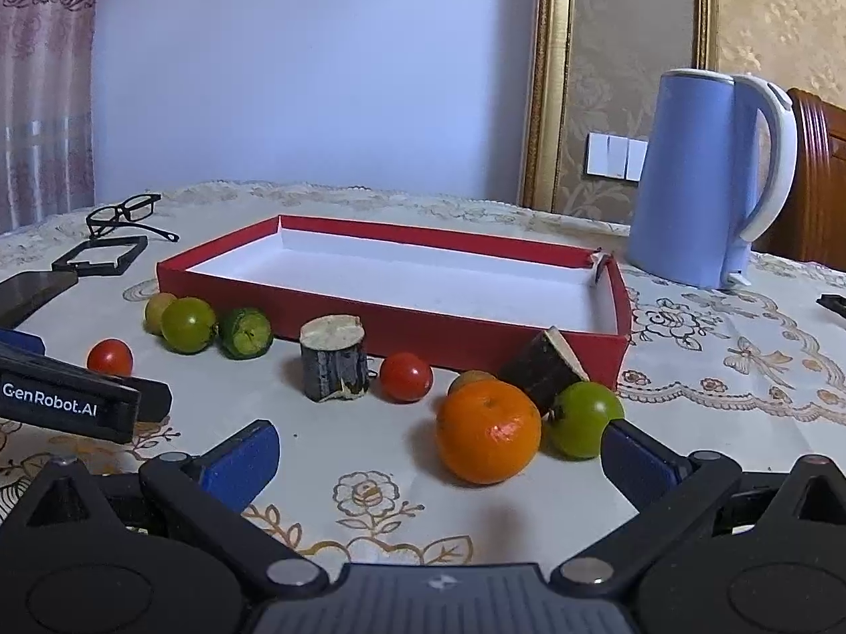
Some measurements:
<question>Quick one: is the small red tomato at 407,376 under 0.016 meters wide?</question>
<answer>Nope</answer>
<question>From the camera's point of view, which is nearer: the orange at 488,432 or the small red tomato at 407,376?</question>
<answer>The orange</answer>
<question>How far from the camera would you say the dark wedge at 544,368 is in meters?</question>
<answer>About 0.225 meters</answer>
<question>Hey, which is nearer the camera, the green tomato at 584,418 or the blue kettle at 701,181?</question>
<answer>The green tomato</answer>
